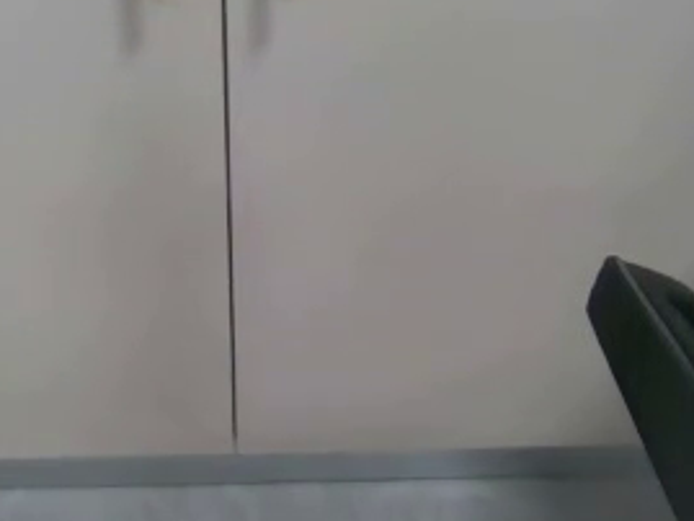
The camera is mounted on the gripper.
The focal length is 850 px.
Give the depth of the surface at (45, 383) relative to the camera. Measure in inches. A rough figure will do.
roughly 29 in

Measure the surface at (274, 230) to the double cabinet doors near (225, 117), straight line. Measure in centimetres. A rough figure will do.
roughly 10 cm

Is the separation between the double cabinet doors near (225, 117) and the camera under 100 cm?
yes

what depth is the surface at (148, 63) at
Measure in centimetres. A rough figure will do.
roughly 56 cm

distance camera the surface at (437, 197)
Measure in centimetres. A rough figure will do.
roughly 66 cm

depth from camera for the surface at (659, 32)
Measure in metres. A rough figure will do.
roughly 0.60 m

